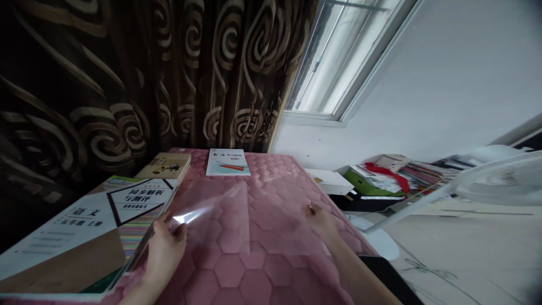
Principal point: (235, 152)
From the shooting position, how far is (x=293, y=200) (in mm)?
511

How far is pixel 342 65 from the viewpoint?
934 millimetres

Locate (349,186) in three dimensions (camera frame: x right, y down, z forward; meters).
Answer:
(0.809, 0.323, 0.947)

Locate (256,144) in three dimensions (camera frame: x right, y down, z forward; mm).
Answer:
(134, -64, 874)

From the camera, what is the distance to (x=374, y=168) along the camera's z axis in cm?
117.0

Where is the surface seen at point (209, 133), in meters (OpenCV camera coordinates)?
(-0.149, -0.145, 0.779)

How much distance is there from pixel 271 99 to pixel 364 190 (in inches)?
52.53

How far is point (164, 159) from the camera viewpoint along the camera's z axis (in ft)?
1.913

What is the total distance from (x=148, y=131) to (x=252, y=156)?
57.0 cm

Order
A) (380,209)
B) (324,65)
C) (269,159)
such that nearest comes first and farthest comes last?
1. (269,159)
2. (324,65)
3. (380,209)

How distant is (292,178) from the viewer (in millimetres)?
641

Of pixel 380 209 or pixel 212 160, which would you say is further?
pixel 380 209

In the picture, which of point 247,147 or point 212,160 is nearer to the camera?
point 212,160

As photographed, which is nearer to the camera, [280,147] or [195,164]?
[195,164]

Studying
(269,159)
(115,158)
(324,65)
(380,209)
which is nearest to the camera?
(115,158)

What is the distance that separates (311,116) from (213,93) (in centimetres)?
68.8

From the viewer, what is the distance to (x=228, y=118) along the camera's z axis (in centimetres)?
78.6

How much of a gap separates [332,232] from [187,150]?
2.570 ft

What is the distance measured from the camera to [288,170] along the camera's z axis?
70.5cm

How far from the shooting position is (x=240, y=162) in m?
0.737

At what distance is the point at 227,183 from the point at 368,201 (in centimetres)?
139.6

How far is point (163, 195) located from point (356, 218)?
162.9 cm

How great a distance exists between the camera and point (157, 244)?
253mm
